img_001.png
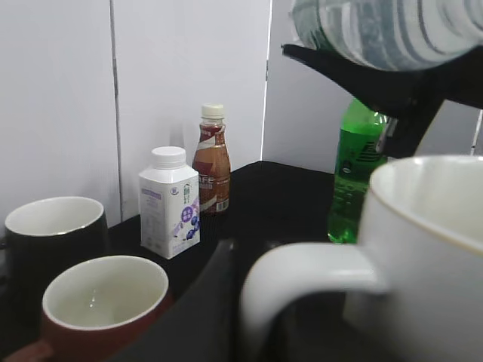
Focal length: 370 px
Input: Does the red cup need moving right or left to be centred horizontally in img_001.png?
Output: right
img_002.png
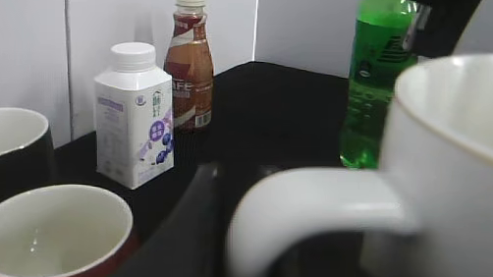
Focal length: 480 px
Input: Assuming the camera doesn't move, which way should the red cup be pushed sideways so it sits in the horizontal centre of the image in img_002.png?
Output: right
